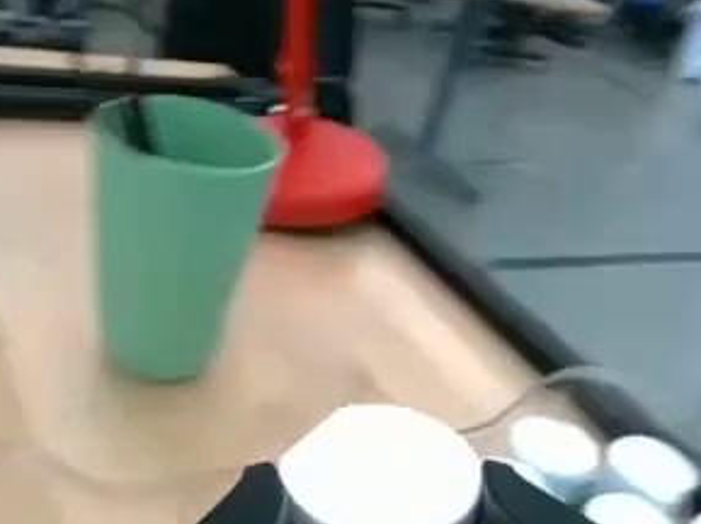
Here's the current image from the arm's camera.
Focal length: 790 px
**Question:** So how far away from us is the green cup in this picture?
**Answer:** 34 cm

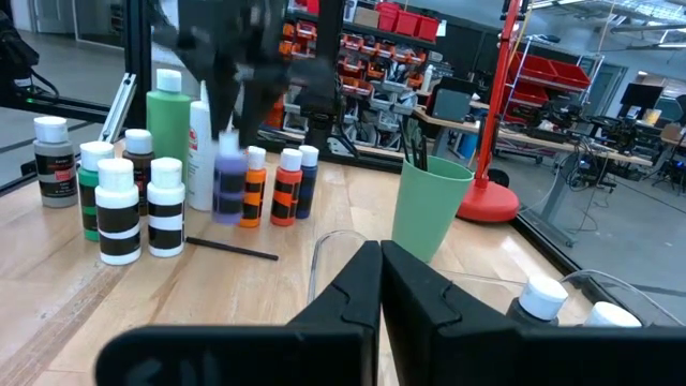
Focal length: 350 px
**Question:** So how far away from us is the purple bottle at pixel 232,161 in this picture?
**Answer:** 36 cm

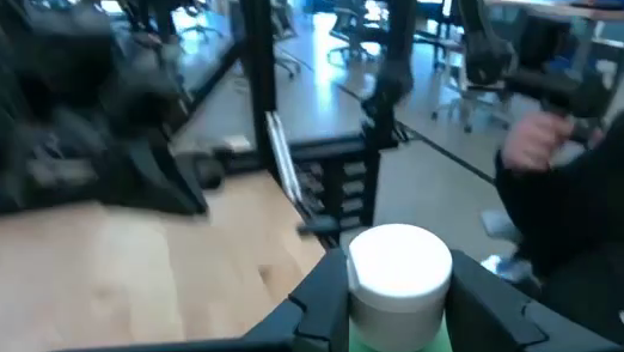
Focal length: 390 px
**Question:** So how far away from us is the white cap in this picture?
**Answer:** 10 cm

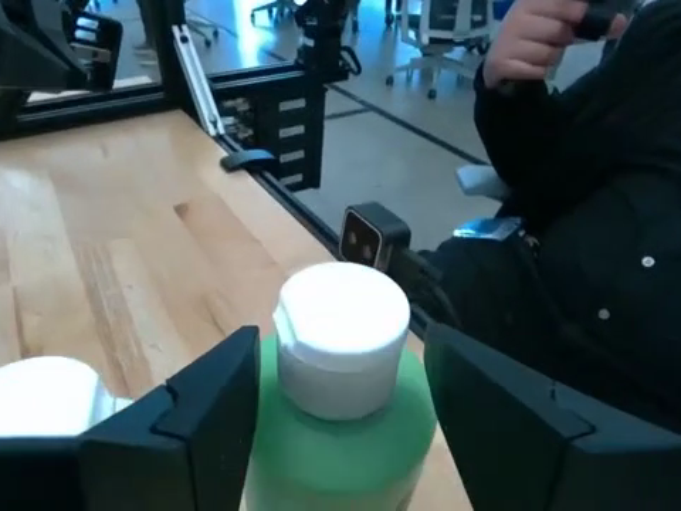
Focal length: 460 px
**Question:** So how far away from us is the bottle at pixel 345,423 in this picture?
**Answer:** 10 cm

